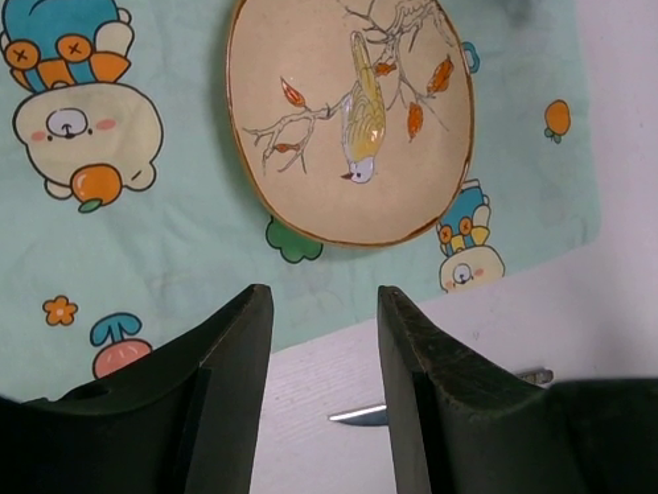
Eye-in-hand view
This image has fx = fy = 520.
The depth of the plate seen at (349, 99) is 13.8 inches.
The point at (208, 95) sits 12.1 inches from the camera.
From the point at (515, 155) to the plate seen at (349, 99) it is 7.1 inches.
The depth of the point at (515, 155) is 17.7 inches.
The depth of the point at (646, 230) is 22.1 inches.
In camera coordinates, the point at (160, 31) has a depth of 11.6 inches.
